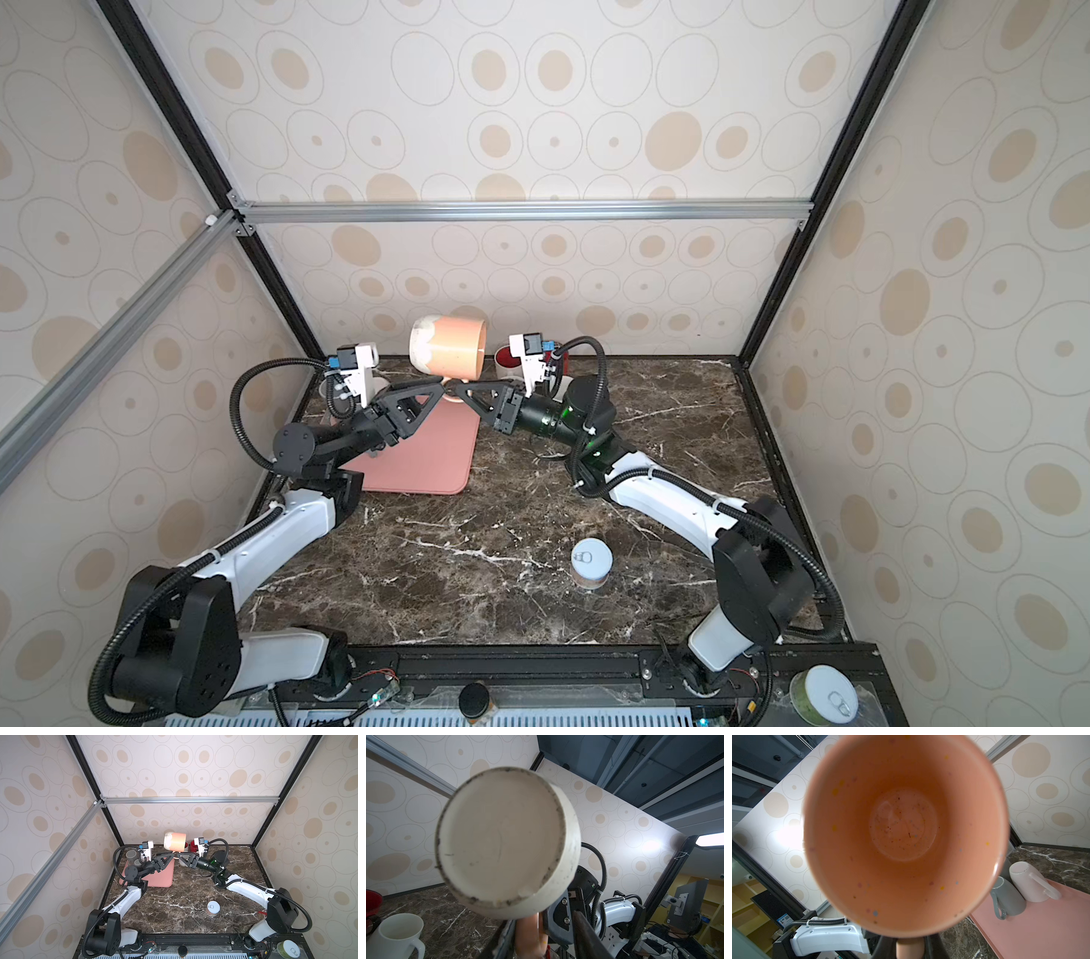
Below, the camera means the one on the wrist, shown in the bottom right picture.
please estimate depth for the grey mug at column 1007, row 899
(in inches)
roughly 16 inches
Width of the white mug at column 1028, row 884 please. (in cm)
roughly 8 centimetres
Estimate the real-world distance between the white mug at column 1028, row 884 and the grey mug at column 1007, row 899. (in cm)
roughly 7 centimetres
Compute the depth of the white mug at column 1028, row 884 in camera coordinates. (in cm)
roughly 38 centimetres
